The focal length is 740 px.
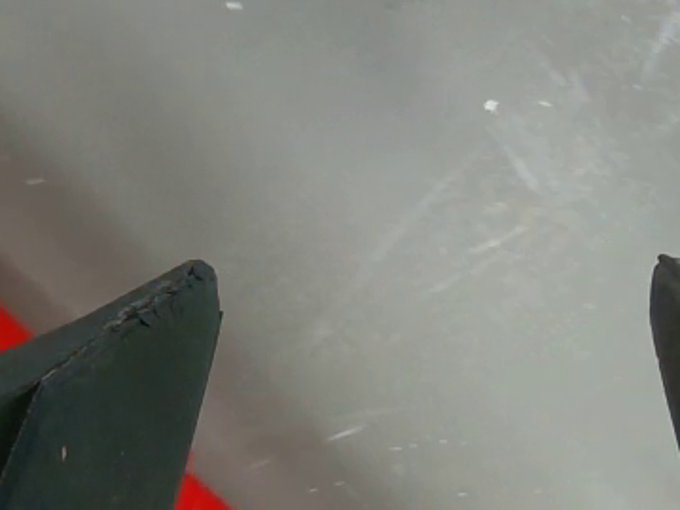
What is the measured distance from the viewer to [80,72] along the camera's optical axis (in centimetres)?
29.0

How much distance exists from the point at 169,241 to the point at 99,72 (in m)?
0.071

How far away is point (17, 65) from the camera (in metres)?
0.290

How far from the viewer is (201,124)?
11.60 inches

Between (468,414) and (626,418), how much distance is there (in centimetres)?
7.2

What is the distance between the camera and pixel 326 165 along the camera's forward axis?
298 mm

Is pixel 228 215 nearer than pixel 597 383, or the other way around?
pixel 228 215

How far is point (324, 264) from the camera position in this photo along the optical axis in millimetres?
312

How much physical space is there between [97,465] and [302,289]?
21.1cm

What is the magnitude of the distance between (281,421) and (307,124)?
13.1 cm

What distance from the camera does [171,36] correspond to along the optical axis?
11.19 inches

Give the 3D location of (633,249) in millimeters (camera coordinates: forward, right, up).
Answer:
(305, 125, 2)

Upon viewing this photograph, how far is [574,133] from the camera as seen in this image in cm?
29.0

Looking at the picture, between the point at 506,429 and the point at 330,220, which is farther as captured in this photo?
the point at 506,429

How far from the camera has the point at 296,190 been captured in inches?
11.89

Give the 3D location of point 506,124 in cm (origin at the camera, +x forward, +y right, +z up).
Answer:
(29.0, 6.7, 5.3)

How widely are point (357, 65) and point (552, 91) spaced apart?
0.079 metres

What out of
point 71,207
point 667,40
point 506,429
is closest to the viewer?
point 667,40

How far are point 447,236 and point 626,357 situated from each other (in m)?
0.099

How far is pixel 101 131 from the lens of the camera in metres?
0.297

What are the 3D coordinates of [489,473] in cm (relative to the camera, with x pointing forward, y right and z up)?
(34.2, 6.9, -9.9)

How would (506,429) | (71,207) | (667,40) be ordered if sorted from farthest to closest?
1. (506,429)
2. (71,207)
3. (667,40)

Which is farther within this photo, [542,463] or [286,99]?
[542,463]
